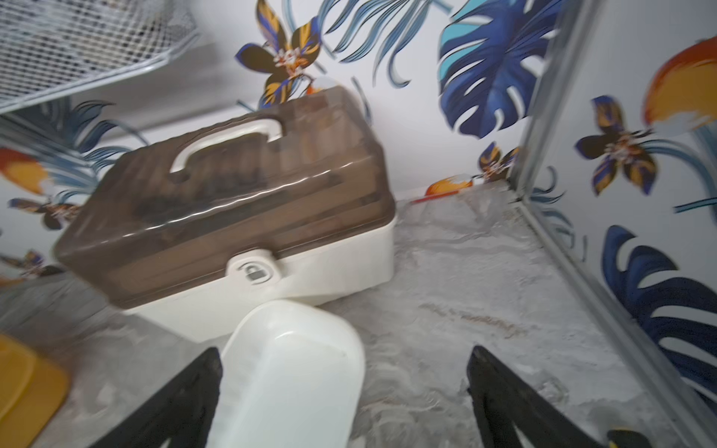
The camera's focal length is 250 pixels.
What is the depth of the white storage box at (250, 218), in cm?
22.9
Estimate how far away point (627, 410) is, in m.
0.240
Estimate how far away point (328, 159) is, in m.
0.233
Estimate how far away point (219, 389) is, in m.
0.092
